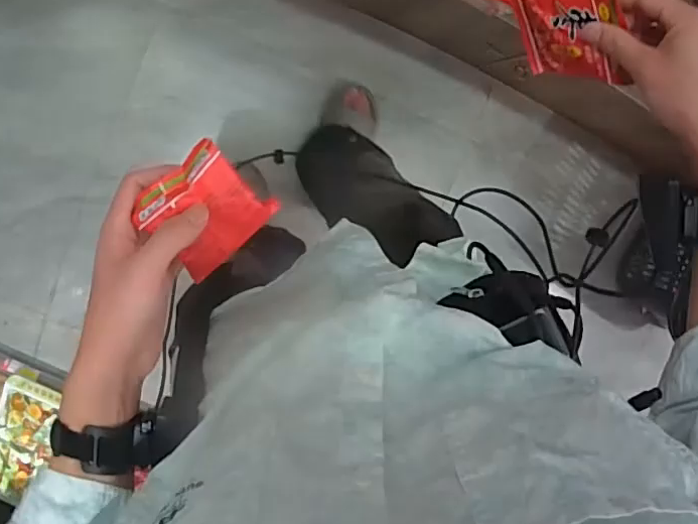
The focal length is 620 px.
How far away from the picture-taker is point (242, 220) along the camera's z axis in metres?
0.426

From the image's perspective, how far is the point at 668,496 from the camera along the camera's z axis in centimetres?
24.6

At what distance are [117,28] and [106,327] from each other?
112.3 cm

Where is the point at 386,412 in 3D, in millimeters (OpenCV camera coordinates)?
(24, 93, 377)

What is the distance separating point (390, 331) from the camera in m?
0.425

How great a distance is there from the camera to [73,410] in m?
0.383

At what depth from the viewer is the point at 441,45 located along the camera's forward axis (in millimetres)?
1427

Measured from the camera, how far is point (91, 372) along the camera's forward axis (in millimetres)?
382

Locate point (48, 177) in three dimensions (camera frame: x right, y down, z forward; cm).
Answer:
(-71.7, -19.8, 134.7)

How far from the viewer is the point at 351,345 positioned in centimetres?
41.6

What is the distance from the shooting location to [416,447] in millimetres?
335

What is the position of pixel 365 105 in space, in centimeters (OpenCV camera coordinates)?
(3.7, -34.0, 131.8)

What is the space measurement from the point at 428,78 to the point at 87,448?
4.162 feet

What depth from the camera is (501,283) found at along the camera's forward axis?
0.469 metres
